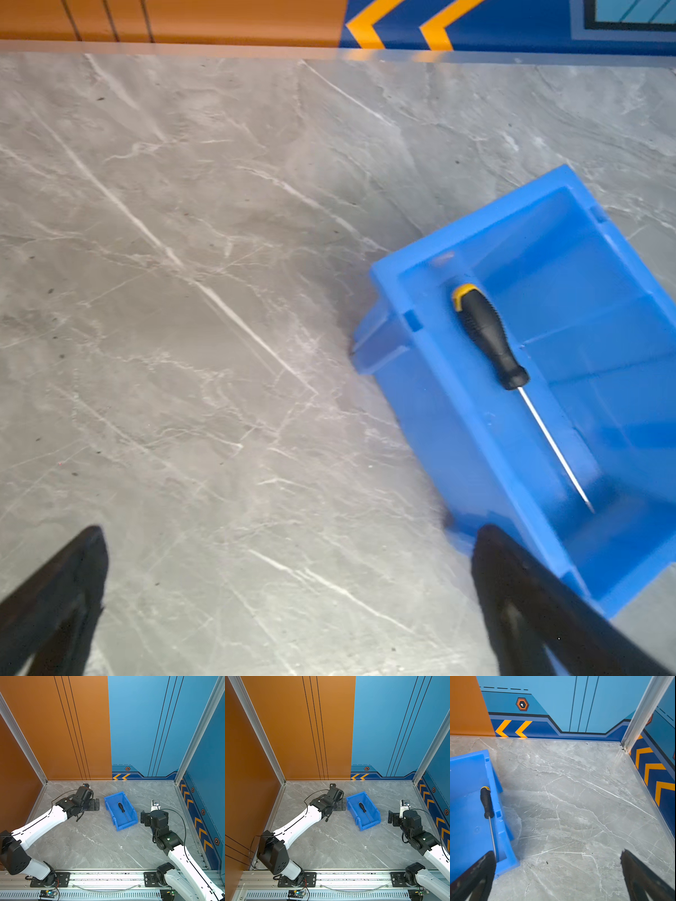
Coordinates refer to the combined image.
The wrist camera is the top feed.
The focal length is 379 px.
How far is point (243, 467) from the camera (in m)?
0.280
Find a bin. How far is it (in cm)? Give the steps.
Location: (631, 362)
Endpoints: (436, 232), (669, 565)
Apparent size = √((669 − 436)² + (565 − 232)²) = 406 px
True size ≈ 24.6 cm
Distance from the camera = focal length × true size ÷ apparent size = 379 × 24.6 ÷ 406 = 23.0 cm
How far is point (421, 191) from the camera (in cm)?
36.1
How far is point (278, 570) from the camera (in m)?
0.264
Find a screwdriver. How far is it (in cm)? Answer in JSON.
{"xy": [491, 340], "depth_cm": 30.2}
